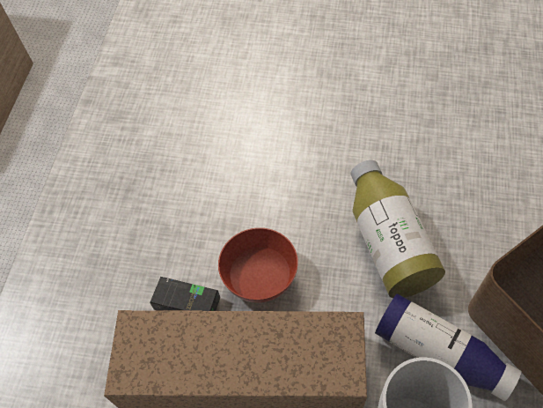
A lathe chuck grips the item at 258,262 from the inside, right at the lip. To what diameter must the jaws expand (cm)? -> 7.3
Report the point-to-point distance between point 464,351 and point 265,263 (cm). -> 20.7
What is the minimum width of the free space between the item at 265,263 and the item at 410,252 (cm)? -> 6.8
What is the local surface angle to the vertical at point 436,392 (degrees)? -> 6
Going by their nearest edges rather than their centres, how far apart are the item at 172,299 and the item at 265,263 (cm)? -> 0.8
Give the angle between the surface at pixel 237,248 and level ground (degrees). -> 69
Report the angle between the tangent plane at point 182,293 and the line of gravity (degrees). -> 90
